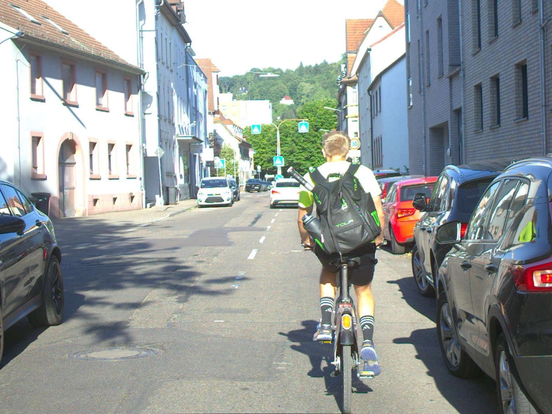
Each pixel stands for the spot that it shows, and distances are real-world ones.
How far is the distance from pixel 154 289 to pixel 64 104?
103 ft

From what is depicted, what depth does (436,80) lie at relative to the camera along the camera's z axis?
4345 centimetres

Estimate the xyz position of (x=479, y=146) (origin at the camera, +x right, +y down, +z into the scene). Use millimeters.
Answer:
(5739, -1697, 33492)

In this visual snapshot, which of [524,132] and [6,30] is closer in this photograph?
[524,132]

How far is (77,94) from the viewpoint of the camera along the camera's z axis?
1905 inches

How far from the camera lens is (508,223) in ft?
23.7

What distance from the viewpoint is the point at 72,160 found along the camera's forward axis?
4782 cm

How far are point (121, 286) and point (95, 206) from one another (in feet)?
109

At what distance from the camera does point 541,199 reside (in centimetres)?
659

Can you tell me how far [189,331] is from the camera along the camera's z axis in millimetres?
11830

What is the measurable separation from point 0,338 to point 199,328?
2.85 metres

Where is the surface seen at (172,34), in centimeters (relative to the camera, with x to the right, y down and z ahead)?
(-607, -1005, 6913)

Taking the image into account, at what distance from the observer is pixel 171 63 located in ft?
223

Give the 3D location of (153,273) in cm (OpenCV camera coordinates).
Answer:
(-192, 104, 1851)

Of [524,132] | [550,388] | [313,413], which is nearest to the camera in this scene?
[550,388]

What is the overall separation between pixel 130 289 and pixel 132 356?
5.94m

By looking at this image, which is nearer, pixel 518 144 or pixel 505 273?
pixel 505 273

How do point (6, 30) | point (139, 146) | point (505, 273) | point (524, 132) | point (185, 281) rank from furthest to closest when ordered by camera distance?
point (139, 146), point (6, 30), point (524, 132), point (185, 281), point (505, 273)

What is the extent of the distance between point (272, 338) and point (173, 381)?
7.96ft

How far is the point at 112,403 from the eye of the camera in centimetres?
817

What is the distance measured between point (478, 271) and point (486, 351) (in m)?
0.52

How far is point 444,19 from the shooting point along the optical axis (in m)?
40.9

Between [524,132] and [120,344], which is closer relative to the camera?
[120,344]
